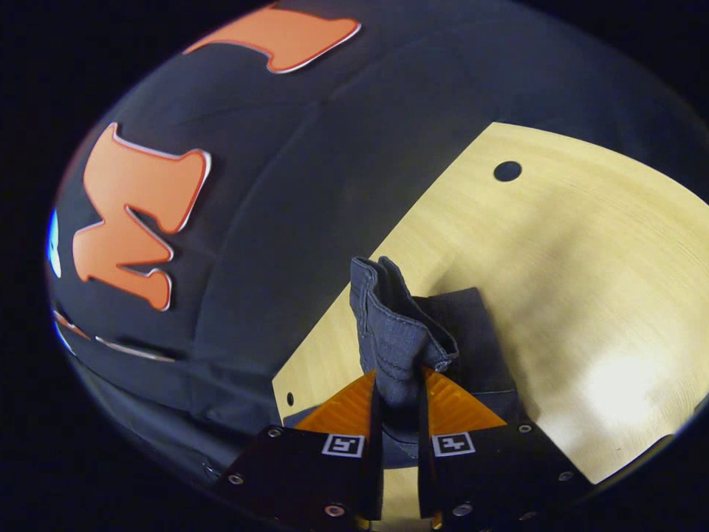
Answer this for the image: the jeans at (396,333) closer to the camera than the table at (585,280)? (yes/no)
Yes
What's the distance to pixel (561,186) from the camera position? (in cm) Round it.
Roughly 22 centimeters
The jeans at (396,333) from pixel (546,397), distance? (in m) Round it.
Roughly 0.22 meters
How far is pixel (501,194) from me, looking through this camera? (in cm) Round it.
Roughly 31 centimeters
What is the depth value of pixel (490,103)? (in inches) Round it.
Roughly 13 inches
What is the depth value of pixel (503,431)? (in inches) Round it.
Roughly 2 inches
